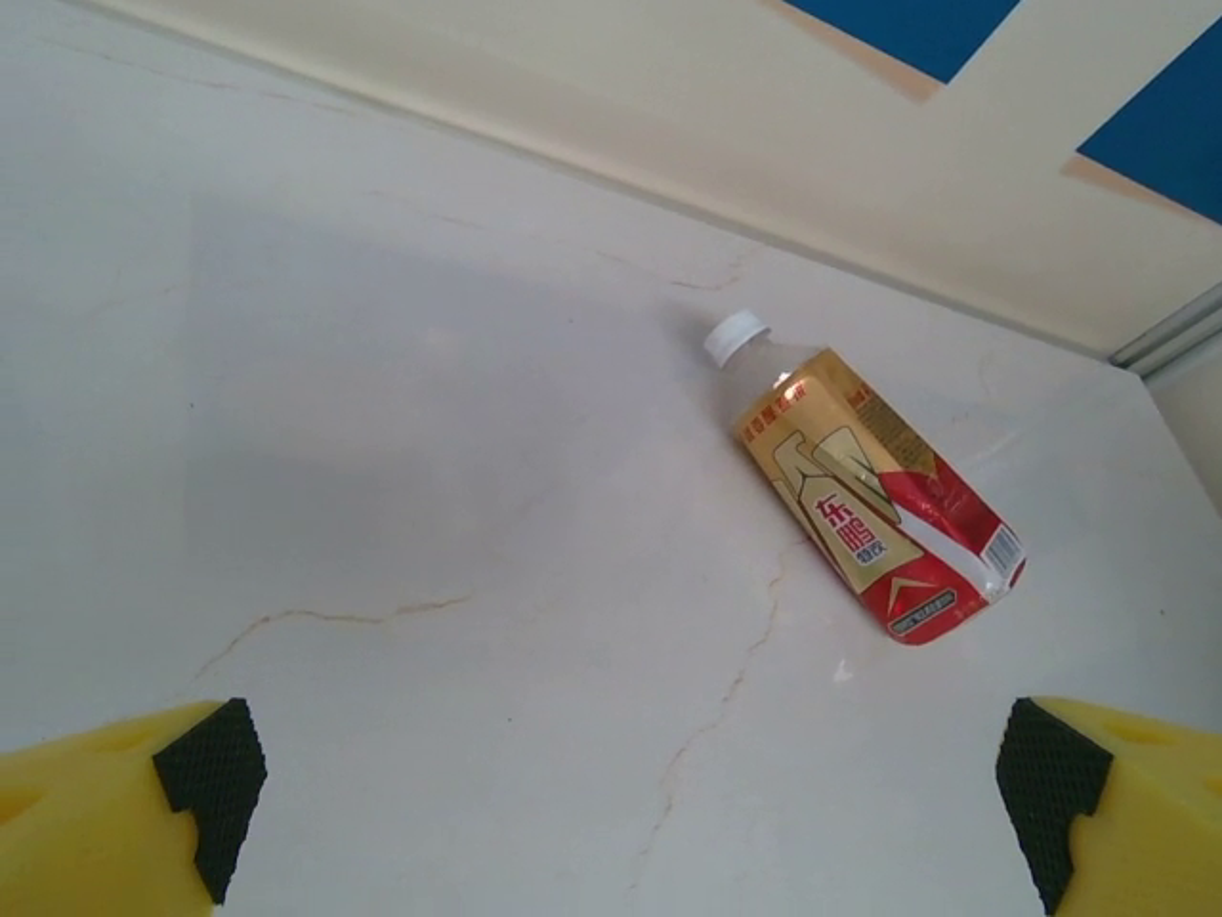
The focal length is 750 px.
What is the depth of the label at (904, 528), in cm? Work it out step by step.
Actual span ≈ 13.2 cm
Edges: (779, 386), (976, 610)
Span in pixels = √((976 − 779)² + (610 − 386)²) = 298 px
Distance from the camera = focal length × actual span / span in pixels = 750 × 13.2 / 298 = 33.2 cm
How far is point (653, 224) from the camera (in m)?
0.464
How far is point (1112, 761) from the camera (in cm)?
7.1
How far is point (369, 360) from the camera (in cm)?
32.1
